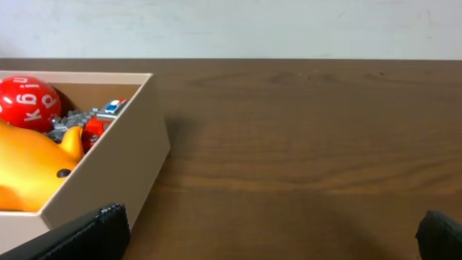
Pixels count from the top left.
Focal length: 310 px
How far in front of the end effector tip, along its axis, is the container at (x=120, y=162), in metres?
0.157m.
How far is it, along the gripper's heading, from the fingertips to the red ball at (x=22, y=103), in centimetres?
20.7cm.
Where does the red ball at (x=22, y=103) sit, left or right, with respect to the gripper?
Left.
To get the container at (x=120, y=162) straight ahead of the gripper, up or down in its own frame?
Down.
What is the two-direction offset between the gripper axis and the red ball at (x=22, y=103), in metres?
Left by 0.245m / down by 0.041m.
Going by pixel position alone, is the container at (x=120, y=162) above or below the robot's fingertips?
Above.
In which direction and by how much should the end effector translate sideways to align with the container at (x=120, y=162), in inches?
Left by 5.2in.
